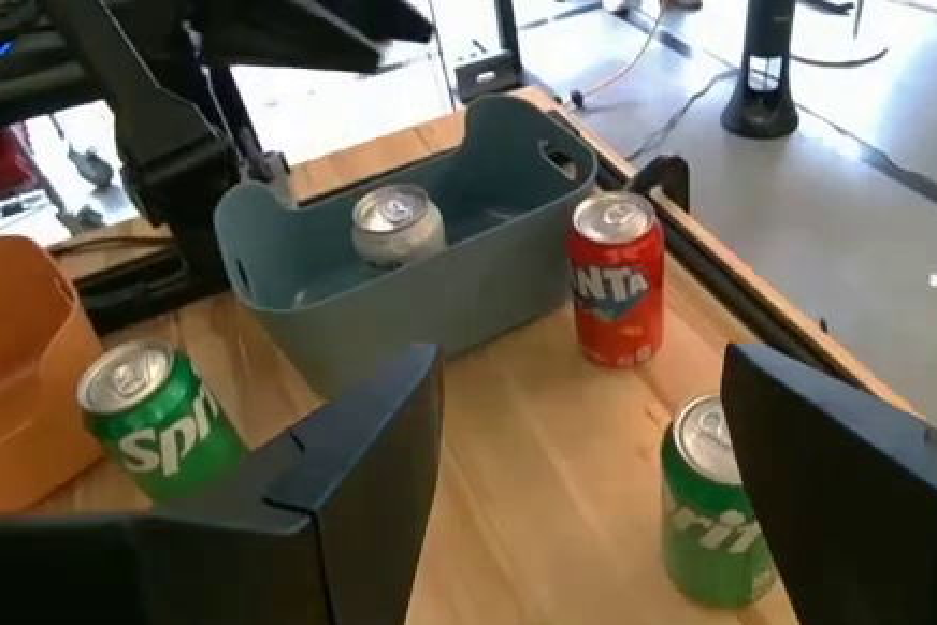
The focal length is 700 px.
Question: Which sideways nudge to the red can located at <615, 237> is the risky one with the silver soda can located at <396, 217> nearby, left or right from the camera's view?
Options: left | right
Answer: left

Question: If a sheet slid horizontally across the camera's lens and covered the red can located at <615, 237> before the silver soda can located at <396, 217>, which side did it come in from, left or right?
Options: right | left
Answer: right

